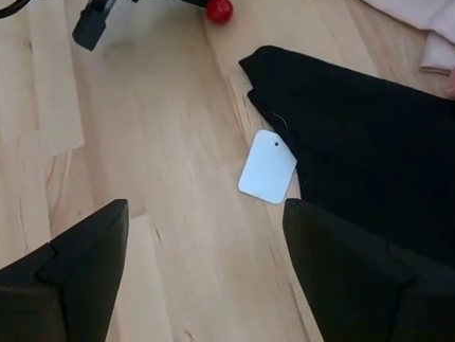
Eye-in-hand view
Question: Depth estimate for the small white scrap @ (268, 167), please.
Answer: I'd estimate 26.5cm.

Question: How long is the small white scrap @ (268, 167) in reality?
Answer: close to 5.0cm

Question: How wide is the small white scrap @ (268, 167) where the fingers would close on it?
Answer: Looks like 3.6cm.

